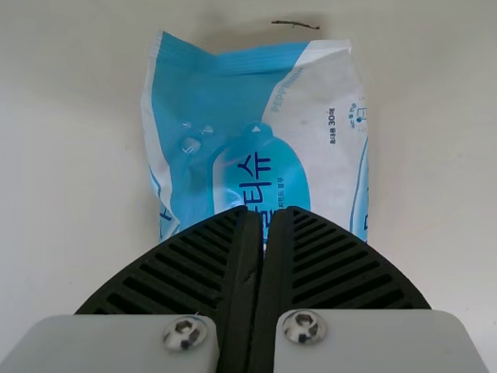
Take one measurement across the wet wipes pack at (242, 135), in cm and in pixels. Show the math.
True size ~ 9.0 cm
Edge pixels: (144, 136), (366, 135)
Size in the image = sqrt((366 - 144)**2 + (136 - 135)**2) = 222 px
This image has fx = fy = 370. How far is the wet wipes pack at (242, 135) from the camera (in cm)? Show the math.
Distance = focal length * true size / size in the image = 370 * 9.0 / 222 = 15.0 cm
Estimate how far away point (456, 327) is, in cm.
6.6
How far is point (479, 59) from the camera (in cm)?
18.1
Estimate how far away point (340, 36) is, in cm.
17.3
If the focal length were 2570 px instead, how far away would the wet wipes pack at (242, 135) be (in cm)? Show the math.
Distance = focal length * true size / size in the image = 2570 * 9.0 / 222 = 104.2 cm
